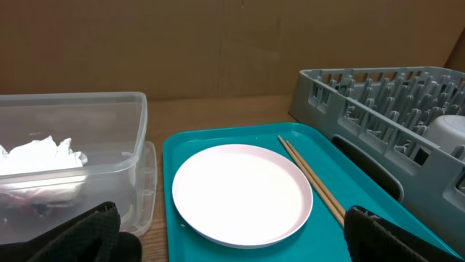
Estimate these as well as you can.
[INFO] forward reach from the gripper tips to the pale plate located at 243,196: 18.1 centimetres
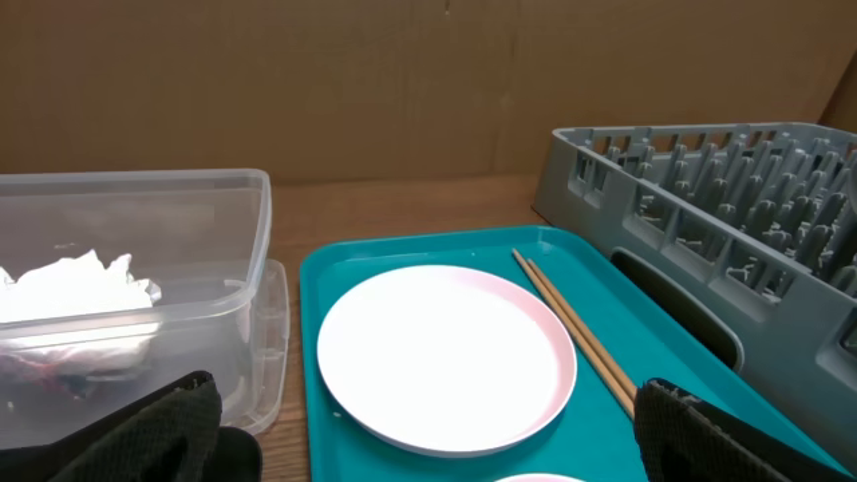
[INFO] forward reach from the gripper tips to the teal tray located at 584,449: 11.7 centimetres
